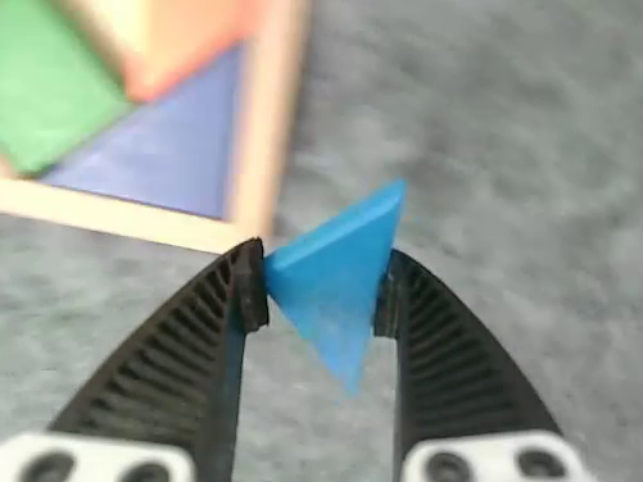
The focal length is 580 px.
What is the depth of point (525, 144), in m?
0.153
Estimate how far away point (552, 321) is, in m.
0.171
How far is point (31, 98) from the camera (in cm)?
14.1
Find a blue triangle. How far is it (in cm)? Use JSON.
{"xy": [322, 277], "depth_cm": 11.8}
